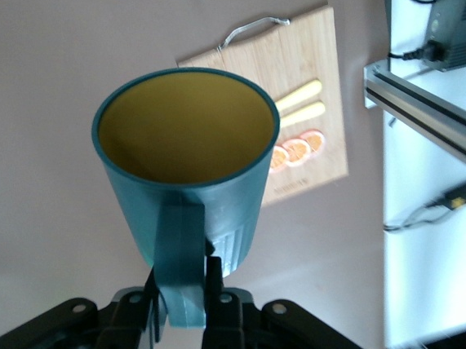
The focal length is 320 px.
After mirroring the image top-to-bottom, which would appear higher, the handle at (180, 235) or the cup?
Answer:
The handle.
Is it false that the handle is smaller than the cup in real life?
Answer:
No.
Suppose a life-size photo of the handle is scaled to the real-world size of the cup. Does it get reduced?
Answer:
No.
Suppose the lens is sharp at the distance of the handle. Is the cup blurry from being behind the focus or in front of the focus?
Answer:
Behind the focus.
